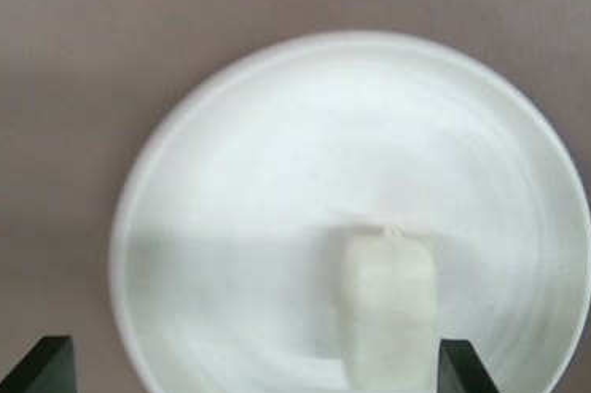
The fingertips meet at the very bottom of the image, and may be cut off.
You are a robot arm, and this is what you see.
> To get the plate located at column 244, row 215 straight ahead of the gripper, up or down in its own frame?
To aim directly at the plate located at column 244, row 215, the end effector must shift, in its own frame, up.
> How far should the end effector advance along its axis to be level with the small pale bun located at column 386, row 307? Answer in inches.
That'd be 3.5 in.
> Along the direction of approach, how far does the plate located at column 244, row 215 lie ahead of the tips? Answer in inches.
That'd be 4.1 in.
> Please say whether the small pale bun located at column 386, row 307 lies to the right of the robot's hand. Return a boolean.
True
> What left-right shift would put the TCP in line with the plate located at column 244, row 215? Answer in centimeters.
Roughly 1.1 cm to the left for the plate located at column 244, row 215.
